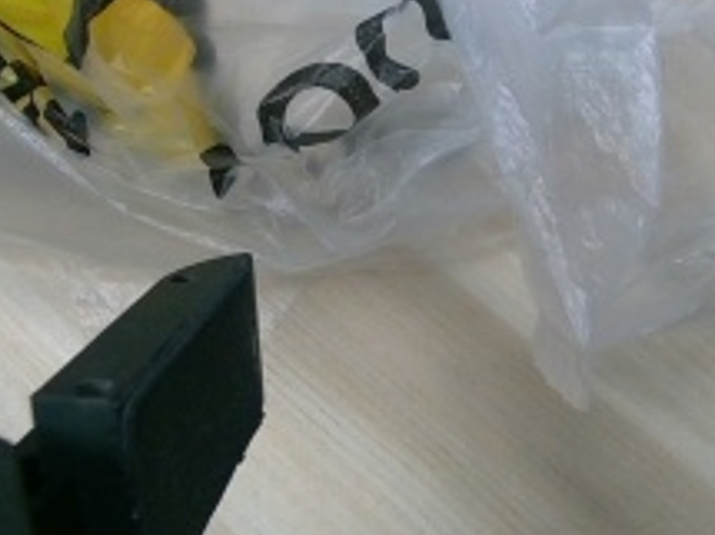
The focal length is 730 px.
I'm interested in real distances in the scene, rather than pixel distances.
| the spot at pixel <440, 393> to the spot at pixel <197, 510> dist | 0.103 m |
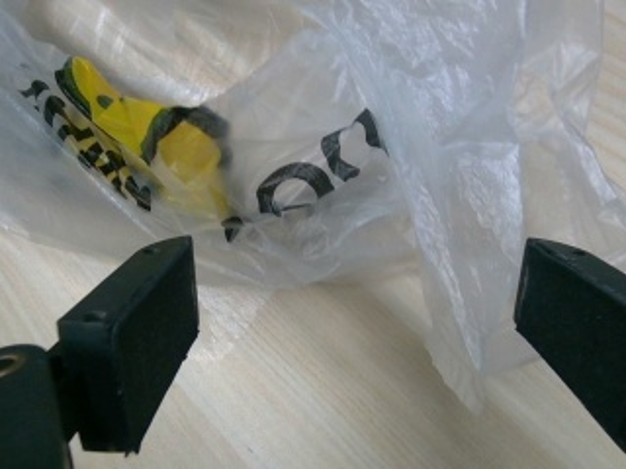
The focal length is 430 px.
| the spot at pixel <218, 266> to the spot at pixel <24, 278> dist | 0.095 m |
